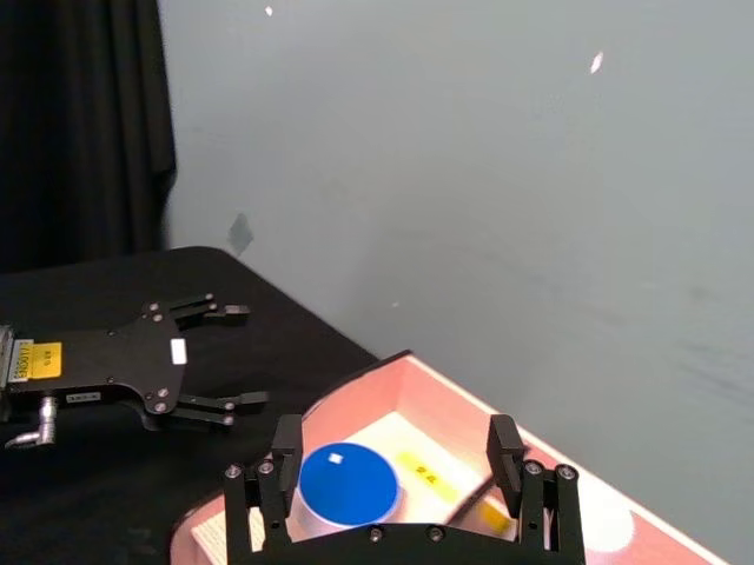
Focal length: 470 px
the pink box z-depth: 17.3 cm
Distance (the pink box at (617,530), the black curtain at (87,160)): 91.4 cm
